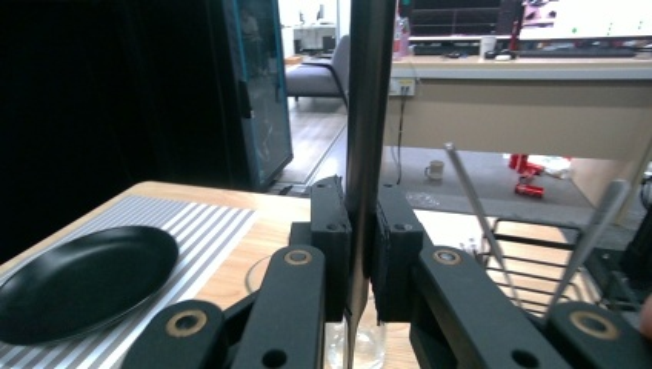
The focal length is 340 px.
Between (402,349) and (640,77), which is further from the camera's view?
(640,77)

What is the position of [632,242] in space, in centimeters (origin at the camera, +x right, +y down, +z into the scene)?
(116.0, 21.8, 124.9)

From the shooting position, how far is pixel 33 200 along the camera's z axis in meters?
1.139

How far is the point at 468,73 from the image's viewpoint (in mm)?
1461

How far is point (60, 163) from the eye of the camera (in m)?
1.216

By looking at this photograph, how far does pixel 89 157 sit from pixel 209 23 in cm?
71.5

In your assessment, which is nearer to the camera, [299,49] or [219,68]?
[219,68]

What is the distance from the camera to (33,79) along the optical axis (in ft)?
3.610

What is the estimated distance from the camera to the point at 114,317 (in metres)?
0.360

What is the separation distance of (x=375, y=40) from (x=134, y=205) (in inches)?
27.11

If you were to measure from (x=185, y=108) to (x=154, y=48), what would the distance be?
0.270 m

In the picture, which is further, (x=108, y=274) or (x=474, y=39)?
(x=474, y=39)

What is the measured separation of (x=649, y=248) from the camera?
119.2cm

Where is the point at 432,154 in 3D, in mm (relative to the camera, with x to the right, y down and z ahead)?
(784, -216, 2420)

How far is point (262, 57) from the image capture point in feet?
5.860

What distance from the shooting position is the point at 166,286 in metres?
0.437

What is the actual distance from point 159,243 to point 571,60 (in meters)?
1.734

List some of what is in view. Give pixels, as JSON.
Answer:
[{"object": "upright knife", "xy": [366, 116]}]
